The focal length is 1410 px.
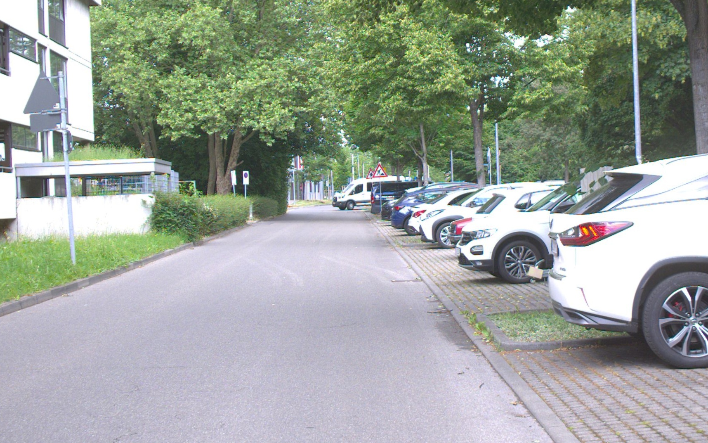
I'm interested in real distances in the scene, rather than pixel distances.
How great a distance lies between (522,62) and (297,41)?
38532mm

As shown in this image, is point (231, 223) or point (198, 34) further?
point (198, 34)

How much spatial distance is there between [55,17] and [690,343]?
128 feet

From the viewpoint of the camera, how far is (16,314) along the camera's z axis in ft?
58.5

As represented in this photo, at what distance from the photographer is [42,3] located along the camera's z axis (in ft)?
140

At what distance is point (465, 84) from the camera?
3524cm

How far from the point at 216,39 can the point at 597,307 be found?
197 ft

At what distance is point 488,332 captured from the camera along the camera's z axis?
15.0 metres

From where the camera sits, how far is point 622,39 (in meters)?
39.8

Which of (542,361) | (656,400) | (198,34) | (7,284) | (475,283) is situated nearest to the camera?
(656,400)

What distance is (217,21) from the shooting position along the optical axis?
228 ft

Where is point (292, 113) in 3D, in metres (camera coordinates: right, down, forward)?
(-3.04, -5.30, 69.69)

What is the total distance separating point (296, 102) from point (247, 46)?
3.82m

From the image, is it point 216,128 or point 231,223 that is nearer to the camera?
point 231,223

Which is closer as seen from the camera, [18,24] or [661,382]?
[661,382]

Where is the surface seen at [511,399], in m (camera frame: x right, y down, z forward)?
(1.19, 1.34, 10.67)

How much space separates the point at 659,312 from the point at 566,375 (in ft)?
3.34

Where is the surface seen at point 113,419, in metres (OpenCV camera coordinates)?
(-1.65, 1.35, 9.70)

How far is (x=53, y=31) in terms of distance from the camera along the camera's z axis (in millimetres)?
43716

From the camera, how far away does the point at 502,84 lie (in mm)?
37141

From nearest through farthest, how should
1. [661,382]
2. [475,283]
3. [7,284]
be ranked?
[661,382]
[7,284]
[475,283]

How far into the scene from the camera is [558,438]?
893cm

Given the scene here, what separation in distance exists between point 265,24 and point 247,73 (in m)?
2.67
